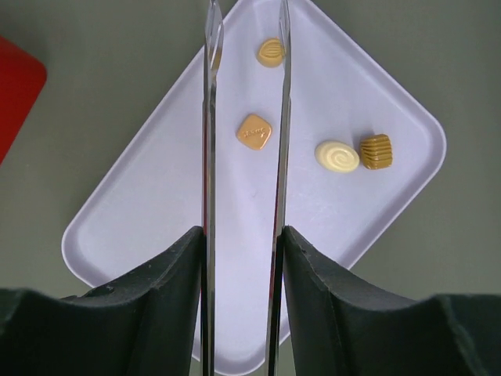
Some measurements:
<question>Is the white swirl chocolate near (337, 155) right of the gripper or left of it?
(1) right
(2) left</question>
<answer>1</answer>
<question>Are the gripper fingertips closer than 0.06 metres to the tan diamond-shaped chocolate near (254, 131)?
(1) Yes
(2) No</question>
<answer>2</answer>
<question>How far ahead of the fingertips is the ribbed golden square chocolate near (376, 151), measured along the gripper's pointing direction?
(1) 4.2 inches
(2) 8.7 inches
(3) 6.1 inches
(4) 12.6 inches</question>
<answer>1</answer>
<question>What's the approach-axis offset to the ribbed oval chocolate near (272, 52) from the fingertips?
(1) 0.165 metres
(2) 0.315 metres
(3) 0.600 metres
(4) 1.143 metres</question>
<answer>1</answer>
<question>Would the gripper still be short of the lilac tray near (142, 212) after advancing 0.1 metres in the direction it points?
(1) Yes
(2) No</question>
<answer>2</answer>
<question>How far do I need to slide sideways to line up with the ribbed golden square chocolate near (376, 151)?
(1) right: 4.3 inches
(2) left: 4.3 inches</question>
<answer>1</answer>
